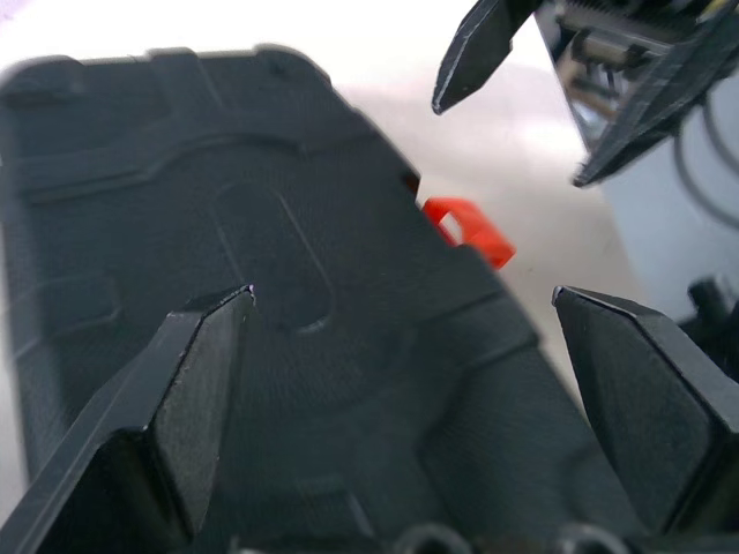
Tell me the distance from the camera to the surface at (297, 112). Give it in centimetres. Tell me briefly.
Roughly 17.2 centimeters.

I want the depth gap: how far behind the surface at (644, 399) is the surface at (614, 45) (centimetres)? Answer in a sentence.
It's 8.5 centimeters deeper.

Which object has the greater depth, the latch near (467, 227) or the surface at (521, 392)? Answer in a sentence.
The latch near (467, 227), it's more distant.

